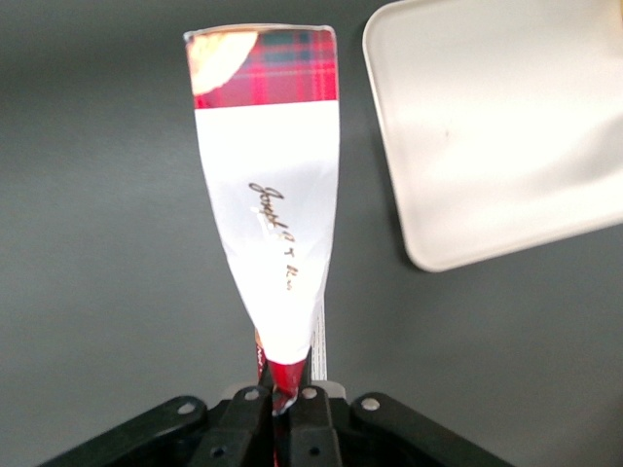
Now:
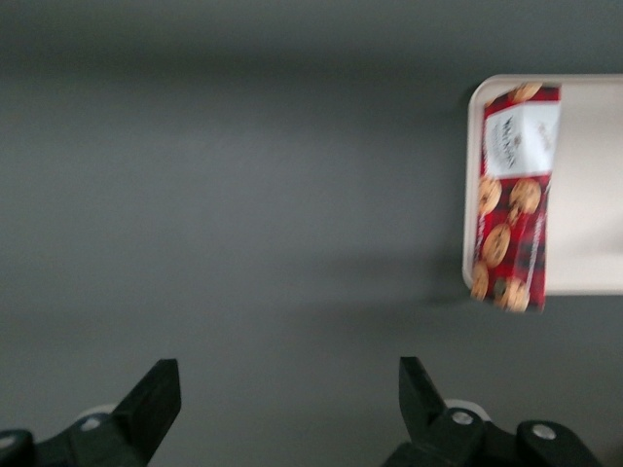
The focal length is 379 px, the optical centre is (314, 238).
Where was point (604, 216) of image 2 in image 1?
[558, 143]
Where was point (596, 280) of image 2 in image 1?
[566, 220]
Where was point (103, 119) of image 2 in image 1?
out of view
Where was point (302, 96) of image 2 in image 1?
[152, 95]
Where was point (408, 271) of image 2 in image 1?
[345, 271]
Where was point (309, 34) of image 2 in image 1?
[135, 12]
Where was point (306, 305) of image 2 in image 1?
[236, 343]
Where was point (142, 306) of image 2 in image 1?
[40, 400]
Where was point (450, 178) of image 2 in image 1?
[364, 147]
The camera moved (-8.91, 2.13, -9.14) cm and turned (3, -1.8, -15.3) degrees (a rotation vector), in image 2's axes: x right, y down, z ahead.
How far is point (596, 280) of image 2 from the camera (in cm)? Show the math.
Match in image 1: (566, 220)
Lens distortion: small
With the camera's turn undone = (566, 220) rotated by (-3, 1.8, 15.3) degrees = (577, 310)
Shift in y = 310 − 280 = 30 px
Pixels from centre = 310 − 238 = 72 px
Depth = (focal length × move down − pixels from centre × move ahead) / shift = (379 × 2.13 − 72 × (-9.14)) / 30 = (807.27 − (-658.08)) / 30 = 1465.35 / 30 = 48.8 cm
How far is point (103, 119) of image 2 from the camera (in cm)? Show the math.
Match in image 1: out of view, so can't triangulate
Depth by eye ≈ 45.8 cm
